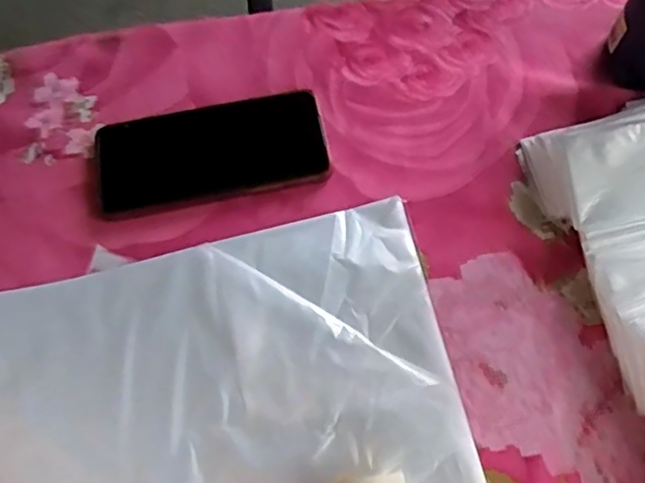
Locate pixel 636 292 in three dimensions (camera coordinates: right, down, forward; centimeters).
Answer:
(19.1, 3.1, 37.4)

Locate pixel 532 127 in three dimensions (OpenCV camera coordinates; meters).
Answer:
(0.156, -0.085, 0.459)

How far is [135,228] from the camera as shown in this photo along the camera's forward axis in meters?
0.43

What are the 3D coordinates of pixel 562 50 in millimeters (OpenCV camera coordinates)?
(186, -148, 480)

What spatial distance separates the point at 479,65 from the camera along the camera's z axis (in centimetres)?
47.8

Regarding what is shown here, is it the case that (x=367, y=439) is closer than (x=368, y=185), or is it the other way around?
(x=367, y=439)

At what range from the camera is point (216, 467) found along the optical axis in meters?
0.37

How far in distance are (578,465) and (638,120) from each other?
224 millimetres

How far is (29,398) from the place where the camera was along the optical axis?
387 mm

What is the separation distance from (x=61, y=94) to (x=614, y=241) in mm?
402

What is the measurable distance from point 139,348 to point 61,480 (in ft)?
0.27

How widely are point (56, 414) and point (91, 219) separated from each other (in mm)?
129

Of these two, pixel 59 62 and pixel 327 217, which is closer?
pixel 327 217

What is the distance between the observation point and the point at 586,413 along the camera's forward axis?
37.7cm

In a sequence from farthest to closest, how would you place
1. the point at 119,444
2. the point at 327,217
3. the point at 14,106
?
the point at 14,106 → the point at 327,217 → the point at 119,444

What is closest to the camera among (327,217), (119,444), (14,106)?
(119,444)

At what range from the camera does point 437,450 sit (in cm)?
36.7

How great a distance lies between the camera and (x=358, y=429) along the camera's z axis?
0.37 metres

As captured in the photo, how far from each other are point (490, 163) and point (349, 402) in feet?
0.65

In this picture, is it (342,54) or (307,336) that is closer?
(307,336)

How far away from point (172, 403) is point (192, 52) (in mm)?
258

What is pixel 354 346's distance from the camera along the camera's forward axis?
0.38 m

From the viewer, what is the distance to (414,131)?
0.46 meters
